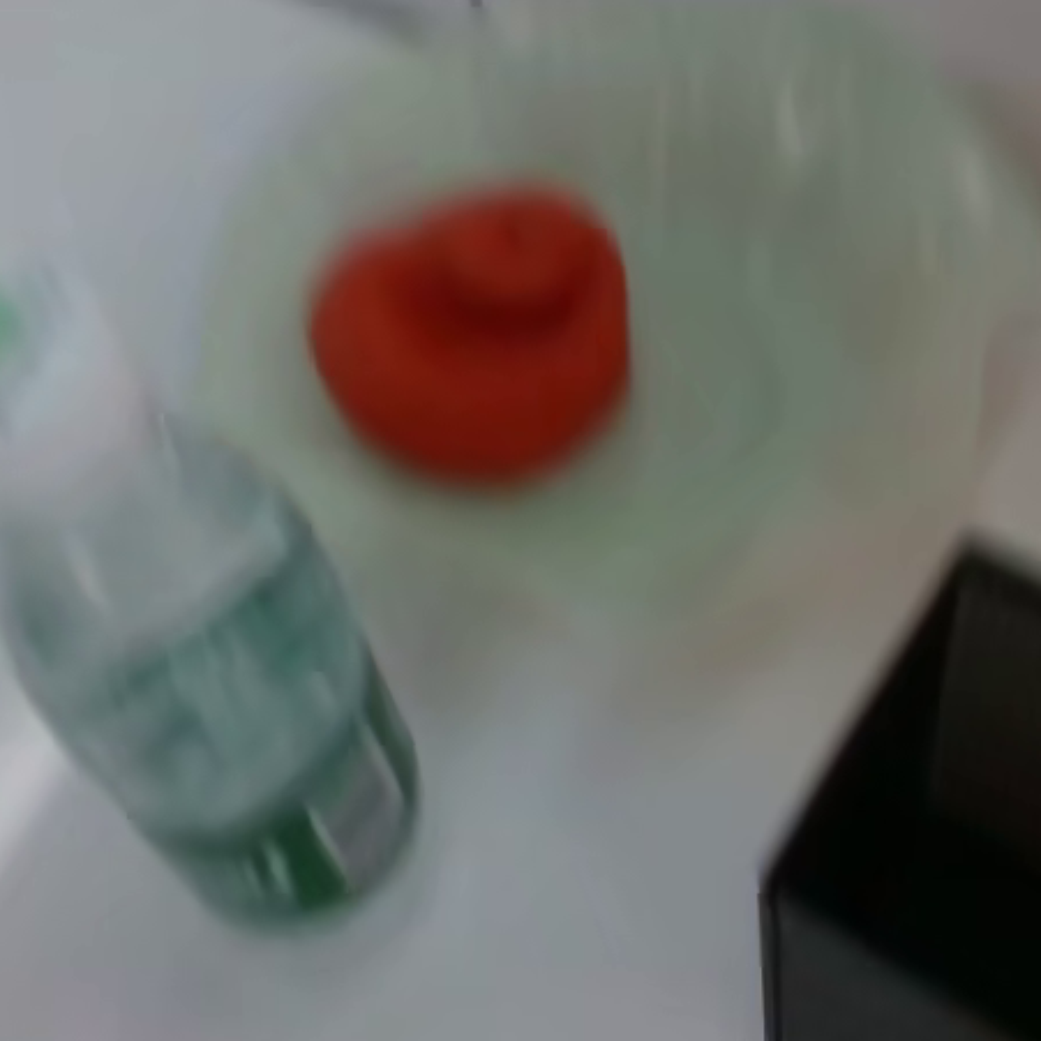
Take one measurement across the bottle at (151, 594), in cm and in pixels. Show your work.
Actual span ≈ 5.6 cm
Endpoints: (17, 668), (300, 514)
Apparent span = √((300 - 17)² + (668 - 514)²) = 322 px
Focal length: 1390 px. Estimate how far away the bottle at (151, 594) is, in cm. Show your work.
Distance = focal length · actual span / apparent span = 1390 · 5.6 / 322 = 24.2 cm
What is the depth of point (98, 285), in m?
0.486
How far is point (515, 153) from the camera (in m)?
0.438
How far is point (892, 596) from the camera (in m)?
0.372
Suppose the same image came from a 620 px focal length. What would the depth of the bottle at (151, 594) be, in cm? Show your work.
Distance = focal length · actual span / apparent span = 620 · 5.6 / 322 = 10.8 cm
